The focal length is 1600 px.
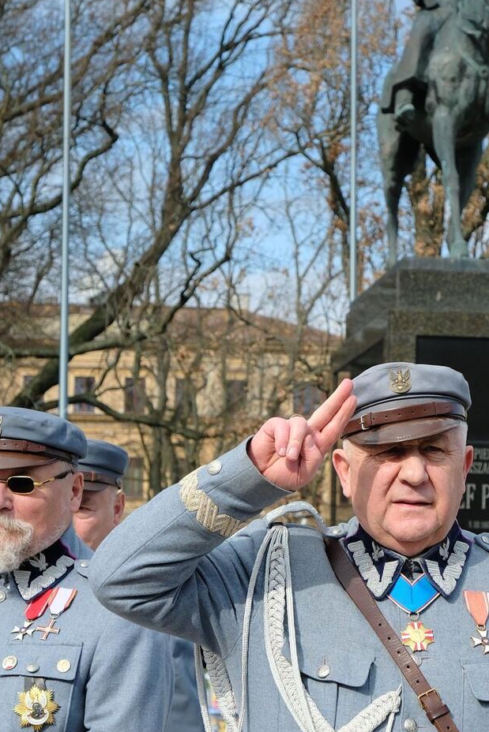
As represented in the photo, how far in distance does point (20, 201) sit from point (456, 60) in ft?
37.9

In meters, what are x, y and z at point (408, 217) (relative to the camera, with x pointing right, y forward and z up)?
(2.72, 26.64, 2.46)

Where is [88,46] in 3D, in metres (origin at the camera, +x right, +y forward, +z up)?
(-2.21, 23.45, 4.54)

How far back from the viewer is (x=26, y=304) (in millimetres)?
24551

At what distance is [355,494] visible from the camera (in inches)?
118

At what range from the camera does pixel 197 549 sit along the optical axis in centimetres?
275

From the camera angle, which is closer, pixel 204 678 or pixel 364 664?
pixel 364 664

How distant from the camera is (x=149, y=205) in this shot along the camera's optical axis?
83.9 feet

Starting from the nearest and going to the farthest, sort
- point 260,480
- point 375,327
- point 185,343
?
point 260,480 → point 375,327 → point 185,343

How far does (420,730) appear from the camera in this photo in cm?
275

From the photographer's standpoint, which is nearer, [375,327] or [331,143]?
[375,327]

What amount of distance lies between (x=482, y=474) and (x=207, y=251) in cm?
1516

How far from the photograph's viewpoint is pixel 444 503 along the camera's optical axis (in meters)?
2.92

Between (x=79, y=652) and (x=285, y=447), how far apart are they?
3.13 feet

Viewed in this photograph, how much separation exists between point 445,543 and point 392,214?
10.9 meters

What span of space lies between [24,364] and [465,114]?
13815 millimetres

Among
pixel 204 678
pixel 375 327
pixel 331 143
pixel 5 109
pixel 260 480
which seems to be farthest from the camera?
pixel 331 143

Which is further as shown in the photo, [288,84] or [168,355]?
[168,355]

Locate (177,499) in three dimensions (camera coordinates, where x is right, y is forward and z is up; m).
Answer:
(-0.12, 2.75, -0.23)

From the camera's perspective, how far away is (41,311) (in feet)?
84.7

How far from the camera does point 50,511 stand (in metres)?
3.67

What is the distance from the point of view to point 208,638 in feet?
9.72

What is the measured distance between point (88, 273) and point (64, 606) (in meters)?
21.8
